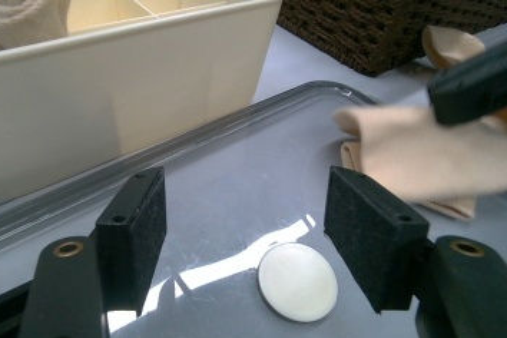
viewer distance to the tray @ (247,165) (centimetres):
19
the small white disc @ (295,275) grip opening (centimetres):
3
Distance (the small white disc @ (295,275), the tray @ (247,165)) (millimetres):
71
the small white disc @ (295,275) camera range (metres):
0.14
